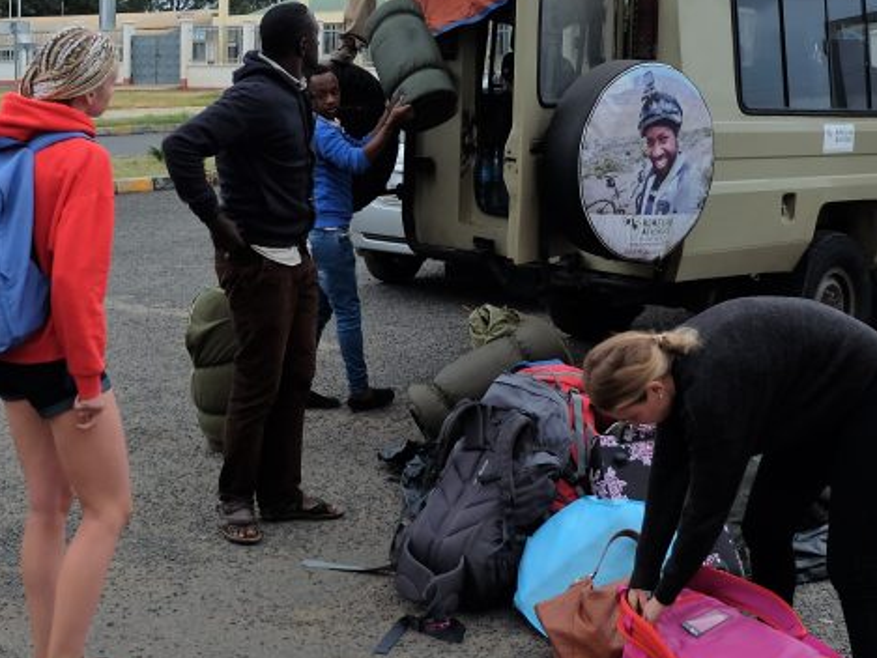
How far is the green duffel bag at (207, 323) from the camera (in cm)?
589.1
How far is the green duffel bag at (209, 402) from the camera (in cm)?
593.4
